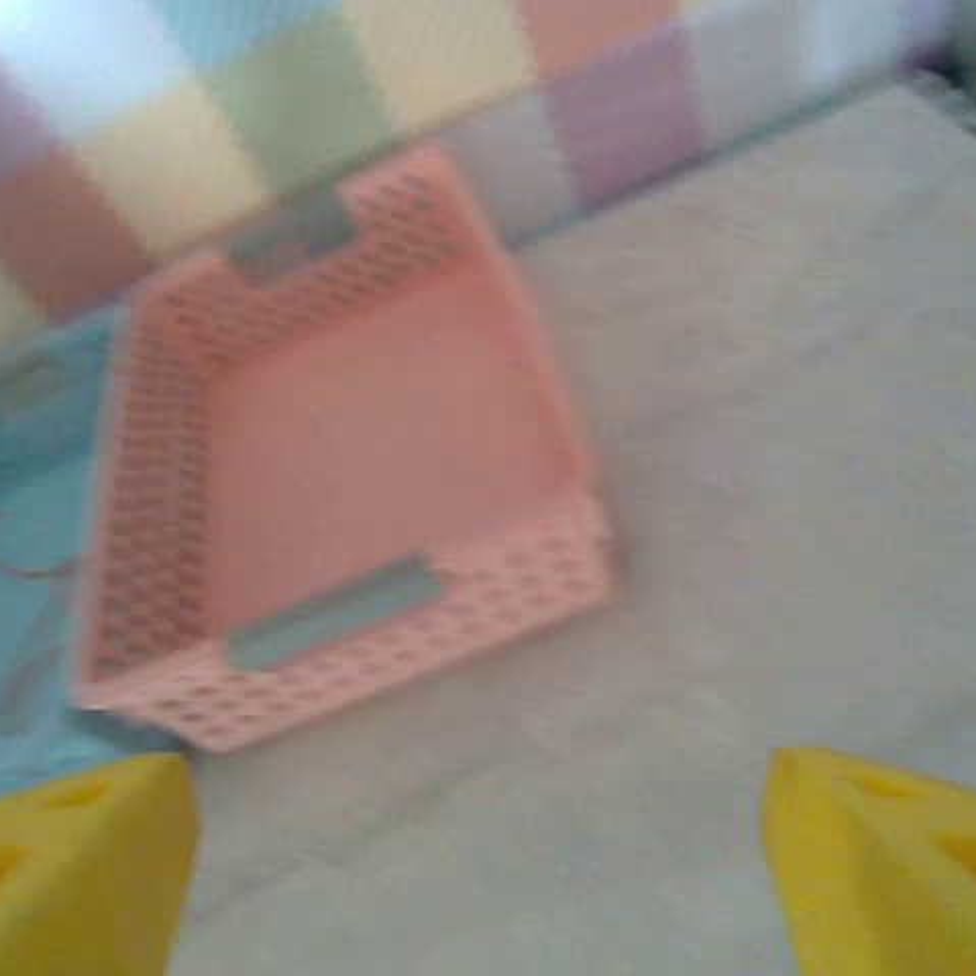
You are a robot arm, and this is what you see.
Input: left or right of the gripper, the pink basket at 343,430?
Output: left
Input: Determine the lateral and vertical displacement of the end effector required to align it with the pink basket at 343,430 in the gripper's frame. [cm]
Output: left 7.2, down 10.0
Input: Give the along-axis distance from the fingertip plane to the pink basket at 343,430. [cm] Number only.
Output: 35.7
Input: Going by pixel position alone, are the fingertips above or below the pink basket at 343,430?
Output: below
